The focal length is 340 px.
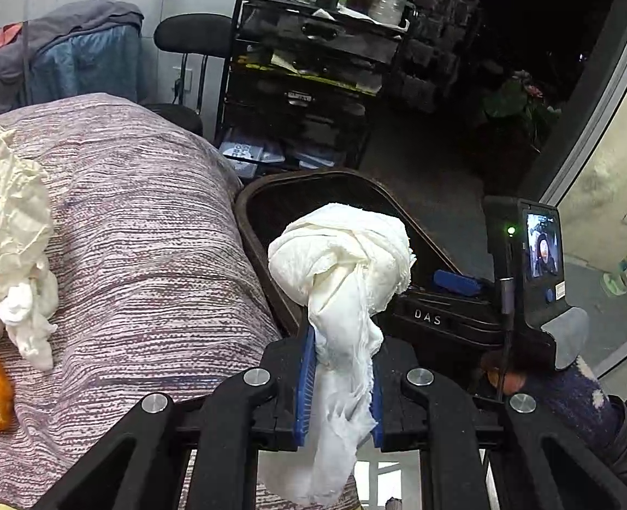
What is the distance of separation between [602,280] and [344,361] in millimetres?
2196

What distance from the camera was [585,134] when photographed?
3.226 feet

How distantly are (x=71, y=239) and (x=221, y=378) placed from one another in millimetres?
161

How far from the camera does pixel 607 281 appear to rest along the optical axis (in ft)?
4.81

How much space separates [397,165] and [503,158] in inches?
26.85

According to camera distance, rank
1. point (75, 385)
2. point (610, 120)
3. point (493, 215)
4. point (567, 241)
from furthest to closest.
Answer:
1. point (567, 241)
2. point (610, 120)
3. point (493, 215)
4. point (75, 385)

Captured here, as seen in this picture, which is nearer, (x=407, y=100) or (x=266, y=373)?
(x=266, y=373)

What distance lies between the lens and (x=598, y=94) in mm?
857

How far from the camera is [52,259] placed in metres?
0.20

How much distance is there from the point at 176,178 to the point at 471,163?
2.38m

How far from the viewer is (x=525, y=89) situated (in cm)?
161.6

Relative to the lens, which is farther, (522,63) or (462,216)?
(522,63)

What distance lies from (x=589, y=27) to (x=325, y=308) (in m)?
3.60

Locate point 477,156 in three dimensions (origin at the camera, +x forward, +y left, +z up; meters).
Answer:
(2.305, -1.266, 0.757)

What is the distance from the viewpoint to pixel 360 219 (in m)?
0.12

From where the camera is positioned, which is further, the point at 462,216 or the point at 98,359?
the point at 462,216

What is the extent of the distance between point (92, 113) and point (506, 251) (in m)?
0.42

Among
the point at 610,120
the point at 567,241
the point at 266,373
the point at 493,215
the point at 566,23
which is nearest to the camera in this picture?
the point at 266,373

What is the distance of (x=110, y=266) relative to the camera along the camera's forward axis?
0.20m

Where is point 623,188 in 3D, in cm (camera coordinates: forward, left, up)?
(109.9, -152.7, 29.3)

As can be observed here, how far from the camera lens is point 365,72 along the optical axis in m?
0.60

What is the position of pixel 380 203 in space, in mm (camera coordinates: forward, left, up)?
(427, -87, 67)

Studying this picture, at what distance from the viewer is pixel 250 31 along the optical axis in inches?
21.54
